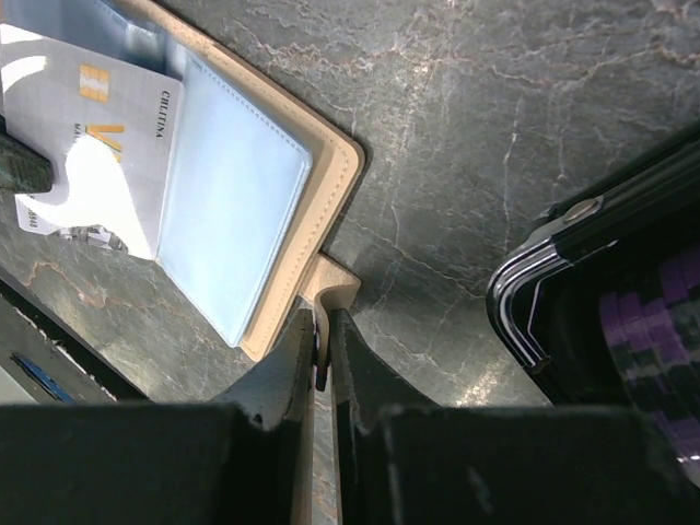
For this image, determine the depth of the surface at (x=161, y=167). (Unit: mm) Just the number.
166

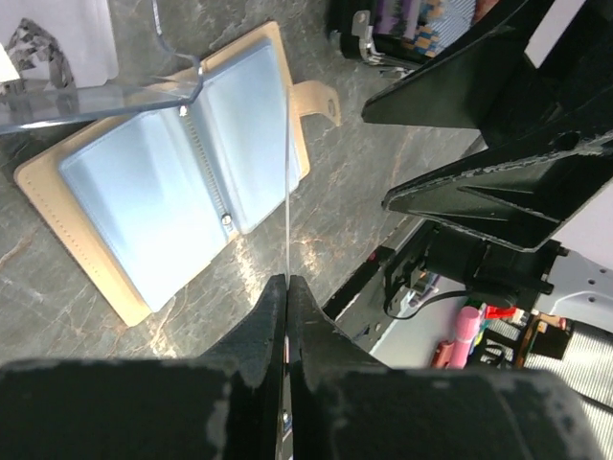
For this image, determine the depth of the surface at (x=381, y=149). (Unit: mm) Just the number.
387

